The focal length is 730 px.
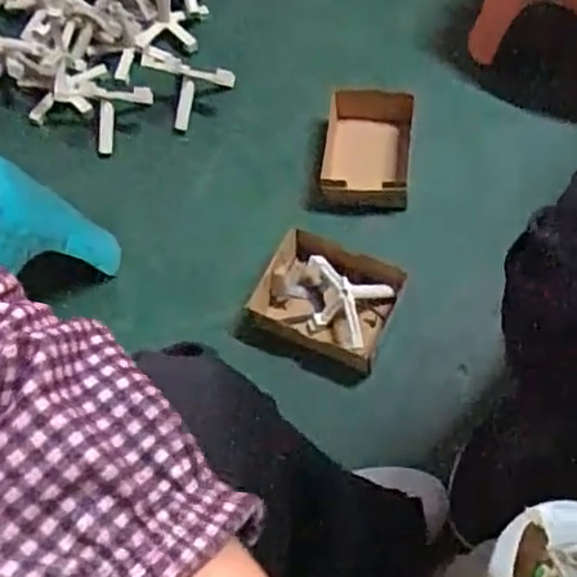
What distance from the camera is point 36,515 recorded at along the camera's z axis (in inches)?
8.12

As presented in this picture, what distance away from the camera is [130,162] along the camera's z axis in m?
0.919

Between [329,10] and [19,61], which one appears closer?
[19,61]

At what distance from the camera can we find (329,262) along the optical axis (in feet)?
2.534

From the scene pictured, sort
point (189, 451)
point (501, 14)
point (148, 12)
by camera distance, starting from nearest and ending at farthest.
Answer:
point (189, 451)
point (501, 14)
point (148, 12)

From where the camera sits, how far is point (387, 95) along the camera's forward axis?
83.4 cm

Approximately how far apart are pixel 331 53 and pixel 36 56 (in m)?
0.371

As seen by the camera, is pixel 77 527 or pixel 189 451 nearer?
pixel 77 527

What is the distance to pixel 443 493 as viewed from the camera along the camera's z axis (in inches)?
26.65

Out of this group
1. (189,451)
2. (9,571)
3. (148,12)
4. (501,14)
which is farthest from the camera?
(148,12)

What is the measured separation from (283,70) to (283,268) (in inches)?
13.28

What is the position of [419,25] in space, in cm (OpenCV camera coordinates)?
(17.9, -36.0, 96.8)

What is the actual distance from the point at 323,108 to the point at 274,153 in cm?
8.7

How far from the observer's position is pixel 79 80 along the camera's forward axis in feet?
3.079

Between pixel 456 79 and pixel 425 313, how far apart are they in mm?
352

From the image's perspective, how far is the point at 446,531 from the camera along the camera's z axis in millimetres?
683

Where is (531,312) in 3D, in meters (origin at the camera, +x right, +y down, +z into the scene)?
(0.232, 0.023, 0.680)

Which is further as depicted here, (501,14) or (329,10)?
(329,10)

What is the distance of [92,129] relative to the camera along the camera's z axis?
0.928 metres

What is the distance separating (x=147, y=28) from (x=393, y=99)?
1.191 ft

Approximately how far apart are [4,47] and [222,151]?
0.296m

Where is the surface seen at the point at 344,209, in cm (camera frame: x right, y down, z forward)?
(6.5, -9.1, 83.1)

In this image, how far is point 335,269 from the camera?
76.5 centimetres
